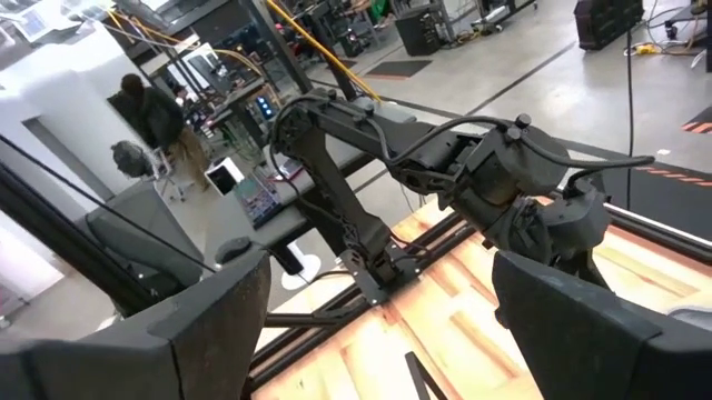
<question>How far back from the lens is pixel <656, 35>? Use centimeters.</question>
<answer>269 cm</answer>
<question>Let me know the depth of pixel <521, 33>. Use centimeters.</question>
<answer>413 cm</answer>
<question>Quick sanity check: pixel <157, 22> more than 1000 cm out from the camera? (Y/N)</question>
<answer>N</answer>
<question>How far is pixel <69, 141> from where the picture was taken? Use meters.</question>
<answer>4.48 m</answer>
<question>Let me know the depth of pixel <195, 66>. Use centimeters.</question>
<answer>398 cm</answer>
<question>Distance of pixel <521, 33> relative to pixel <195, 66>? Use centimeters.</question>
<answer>374 cm</answer>
